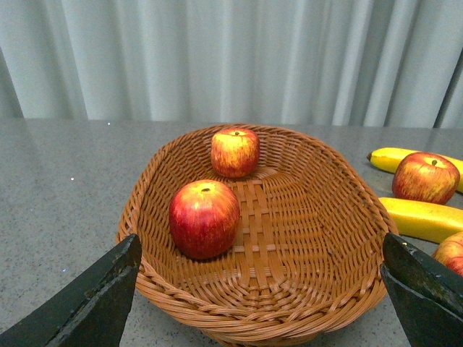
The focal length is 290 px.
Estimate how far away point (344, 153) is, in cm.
53.2
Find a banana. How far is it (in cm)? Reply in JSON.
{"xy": [425, 220], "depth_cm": 31.7}
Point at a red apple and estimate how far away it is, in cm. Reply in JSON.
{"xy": [235, 147], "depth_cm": 37.7}
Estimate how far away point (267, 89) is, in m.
0.666
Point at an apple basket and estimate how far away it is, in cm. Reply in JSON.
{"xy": [298, 276], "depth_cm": 25.8}
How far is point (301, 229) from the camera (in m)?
0.318
